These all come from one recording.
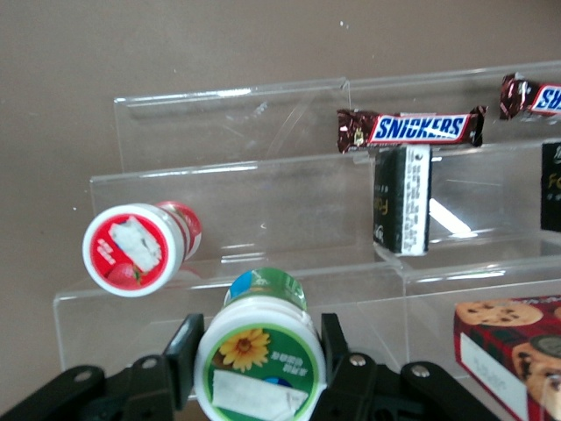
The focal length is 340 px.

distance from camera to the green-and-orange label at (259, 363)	5.3 inches.
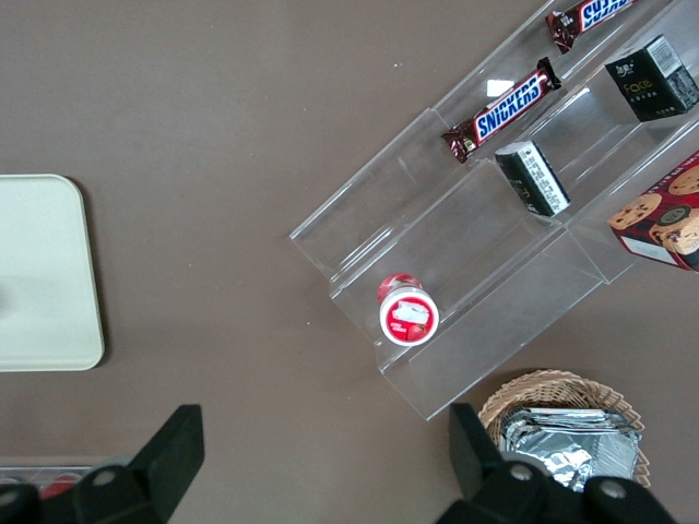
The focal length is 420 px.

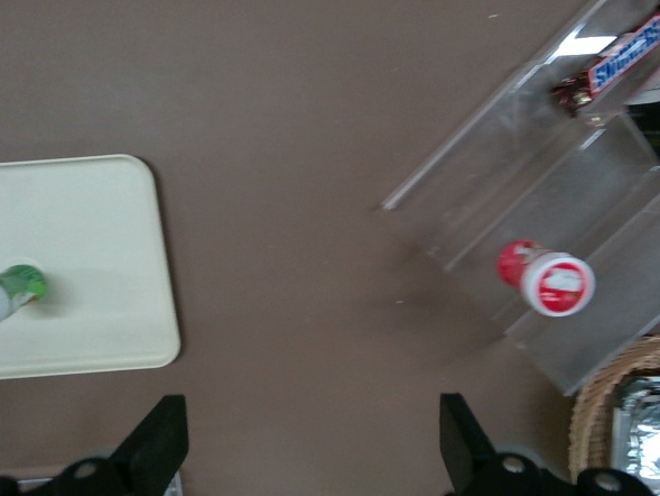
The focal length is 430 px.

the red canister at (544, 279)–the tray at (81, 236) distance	20.2 inches.
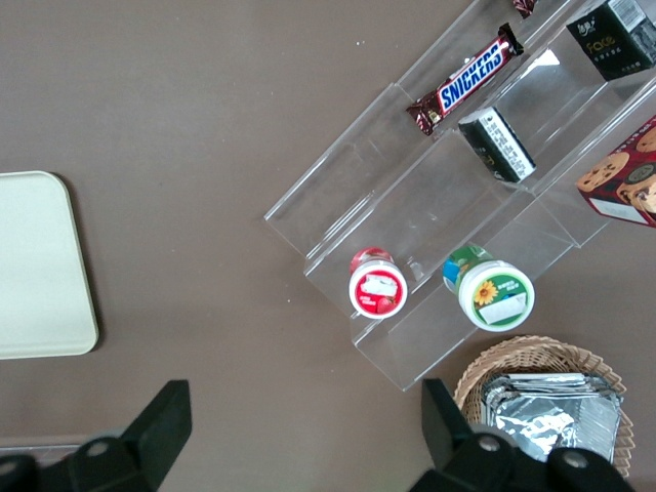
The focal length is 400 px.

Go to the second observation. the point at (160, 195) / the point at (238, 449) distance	14.8 inches.
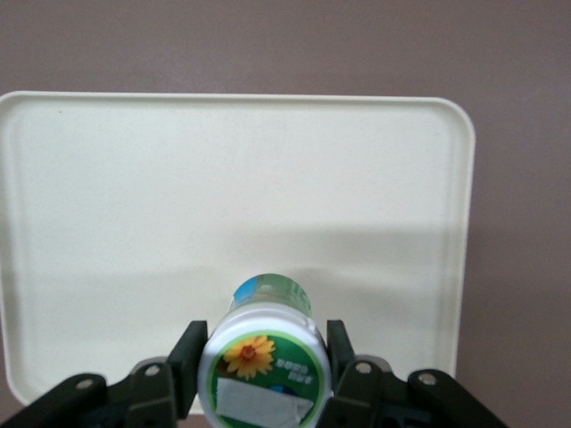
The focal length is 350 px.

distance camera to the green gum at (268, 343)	5.3 inches.
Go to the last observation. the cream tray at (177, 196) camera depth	11.2 inches.
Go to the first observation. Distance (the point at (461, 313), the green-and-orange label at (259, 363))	5.8 inches.
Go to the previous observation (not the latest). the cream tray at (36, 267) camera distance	21.9 inches.
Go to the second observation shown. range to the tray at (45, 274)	22.0 inches.
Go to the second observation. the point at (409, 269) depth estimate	19.2 inches.
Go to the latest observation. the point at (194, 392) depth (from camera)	5.0 inches.
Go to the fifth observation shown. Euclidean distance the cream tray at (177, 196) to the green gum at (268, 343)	7.3 inches.
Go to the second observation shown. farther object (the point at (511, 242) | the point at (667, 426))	The point at (667, 426).
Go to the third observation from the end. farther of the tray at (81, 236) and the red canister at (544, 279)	The tray.
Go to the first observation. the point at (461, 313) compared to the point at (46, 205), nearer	The point at (461, 313).
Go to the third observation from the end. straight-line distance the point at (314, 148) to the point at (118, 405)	16.7 inches.
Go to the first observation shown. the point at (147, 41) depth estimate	13.8 inches.
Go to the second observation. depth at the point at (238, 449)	24.1 inches.
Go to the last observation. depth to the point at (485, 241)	11.6 inches.
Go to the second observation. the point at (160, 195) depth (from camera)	21.2 inches.
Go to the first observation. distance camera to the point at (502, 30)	14.2 inches.
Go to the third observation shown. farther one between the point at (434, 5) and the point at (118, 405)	The point at (118, 405).
